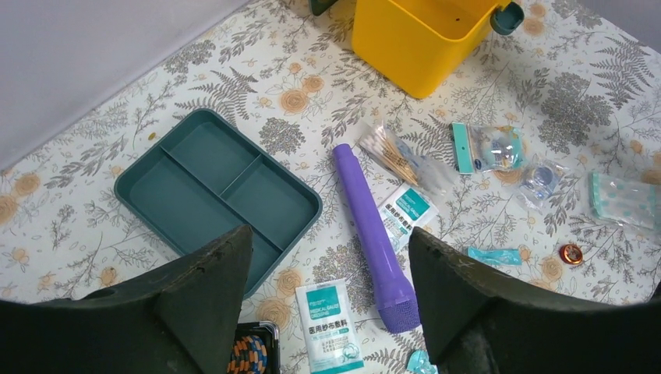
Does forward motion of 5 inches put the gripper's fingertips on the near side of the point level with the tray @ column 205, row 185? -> yes
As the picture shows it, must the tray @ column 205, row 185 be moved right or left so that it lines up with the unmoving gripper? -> right
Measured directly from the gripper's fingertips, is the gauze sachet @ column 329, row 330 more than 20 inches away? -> no
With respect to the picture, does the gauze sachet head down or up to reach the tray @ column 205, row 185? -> up
